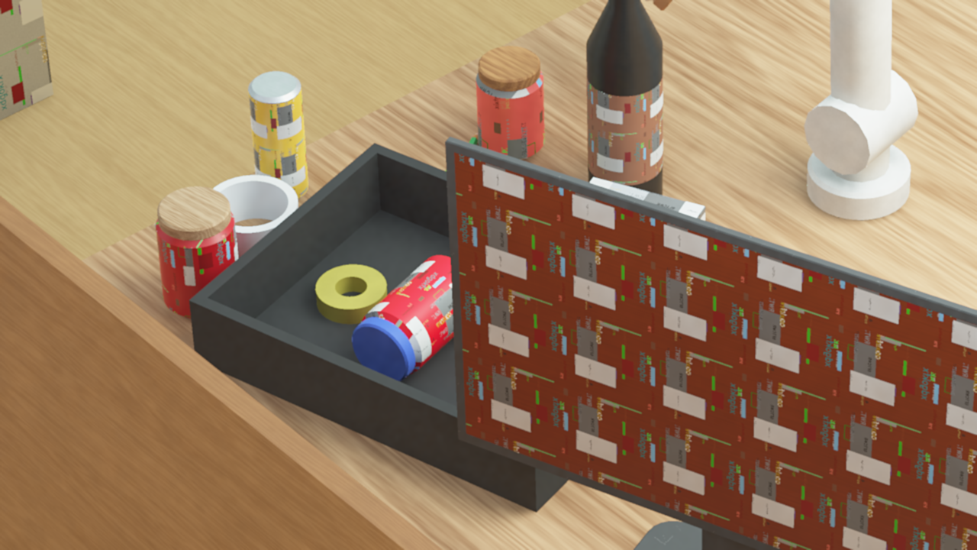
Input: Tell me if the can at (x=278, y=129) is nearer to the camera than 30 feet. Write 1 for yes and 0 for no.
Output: 1
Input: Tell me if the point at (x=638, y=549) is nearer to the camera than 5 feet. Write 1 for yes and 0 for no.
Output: 0
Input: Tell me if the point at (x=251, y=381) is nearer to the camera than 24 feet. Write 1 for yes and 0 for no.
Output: 1
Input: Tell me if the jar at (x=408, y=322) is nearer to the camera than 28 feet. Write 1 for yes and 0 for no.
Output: 1
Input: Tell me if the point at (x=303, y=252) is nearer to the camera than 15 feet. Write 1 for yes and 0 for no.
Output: 1
